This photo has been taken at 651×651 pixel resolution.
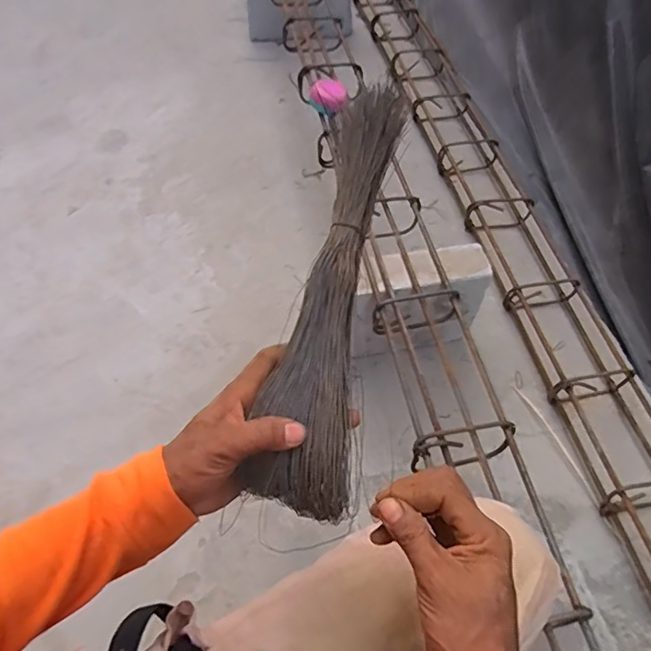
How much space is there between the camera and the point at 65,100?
4.649ft

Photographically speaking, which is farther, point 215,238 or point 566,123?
point 566,123

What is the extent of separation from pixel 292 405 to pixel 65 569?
0.633 ft

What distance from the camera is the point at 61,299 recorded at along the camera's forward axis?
1.060 metres

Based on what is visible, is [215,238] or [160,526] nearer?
[160,526]

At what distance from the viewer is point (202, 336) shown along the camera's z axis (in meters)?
1.026

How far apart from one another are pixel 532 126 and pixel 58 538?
65.44 inches

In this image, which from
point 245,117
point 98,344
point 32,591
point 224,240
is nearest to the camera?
point 32,591

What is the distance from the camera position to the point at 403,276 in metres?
0.869

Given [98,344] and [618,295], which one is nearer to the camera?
[98,344]

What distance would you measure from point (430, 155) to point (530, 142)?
0.453m

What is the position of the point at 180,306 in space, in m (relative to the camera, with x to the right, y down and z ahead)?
(-0.282, -0.036, 1.058)

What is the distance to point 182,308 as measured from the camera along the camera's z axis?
1.054m

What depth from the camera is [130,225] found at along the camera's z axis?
46.45 inches

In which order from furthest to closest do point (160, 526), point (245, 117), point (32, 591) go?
point (245, 117) > point (160, 526) > point (32, 591)

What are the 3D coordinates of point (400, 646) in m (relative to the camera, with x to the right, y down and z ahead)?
(0.063, 0.271, 0.458)

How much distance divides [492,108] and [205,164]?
102.4cm

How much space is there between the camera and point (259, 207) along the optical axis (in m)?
1.218

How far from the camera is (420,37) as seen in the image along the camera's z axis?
172.9cm

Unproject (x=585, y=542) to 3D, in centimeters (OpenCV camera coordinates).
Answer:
(40.5, 33.8, 84.6)

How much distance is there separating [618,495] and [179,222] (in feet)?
3.219

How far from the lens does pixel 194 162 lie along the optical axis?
1.293 m

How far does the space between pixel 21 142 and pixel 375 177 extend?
116.0 centimetres
